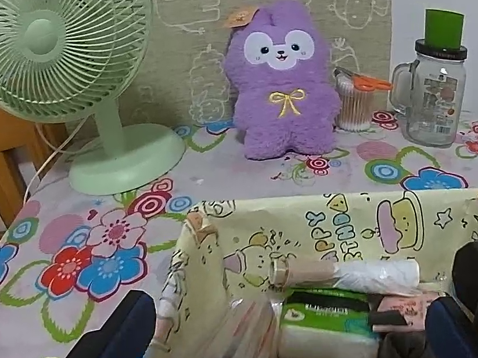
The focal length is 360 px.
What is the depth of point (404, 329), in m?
0.164
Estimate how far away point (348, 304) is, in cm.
19.7
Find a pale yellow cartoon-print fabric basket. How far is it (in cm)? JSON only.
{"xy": [227, 245], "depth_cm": 22.4}
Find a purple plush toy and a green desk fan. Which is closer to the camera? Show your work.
Purple plush toy: at (276, 61), depth: about 42.3 cm
Green desk fan: at (60, 8), depth: about 24.3 cm
Compare the depths: 24.3 < 42.3
Closer: green desk fan
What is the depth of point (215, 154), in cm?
47.0
